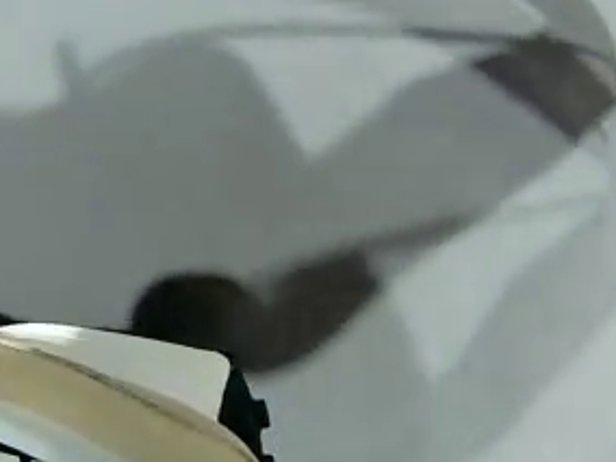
[INFO] the spot at pixel (343, 280) depth from viewpoint: 10.6 inches.
[INFO] range to the spot at pixel (434, 27): 12.2 inches.
[INFO] depth of the spot at pixel (450, 231): 11.8 inches.
